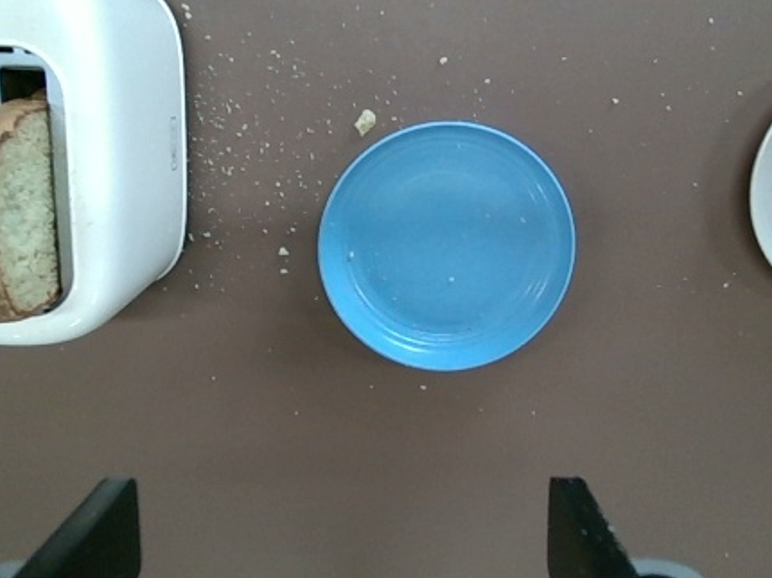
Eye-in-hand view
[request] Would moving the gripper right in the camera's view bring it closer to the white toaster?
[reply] no
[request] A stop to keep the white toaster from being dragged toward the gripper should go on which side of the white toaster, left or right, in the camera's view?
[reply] right
